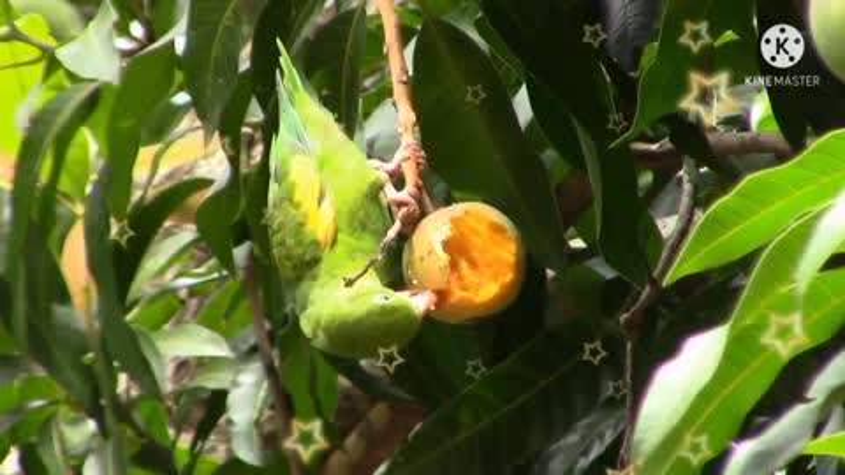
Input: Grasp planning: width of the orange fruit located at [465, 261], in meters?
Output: 0.07
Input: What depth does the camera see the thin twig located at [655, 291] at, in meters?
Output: 1.46
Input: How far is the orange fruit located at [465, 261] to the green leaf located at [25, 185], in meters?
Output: 0.56
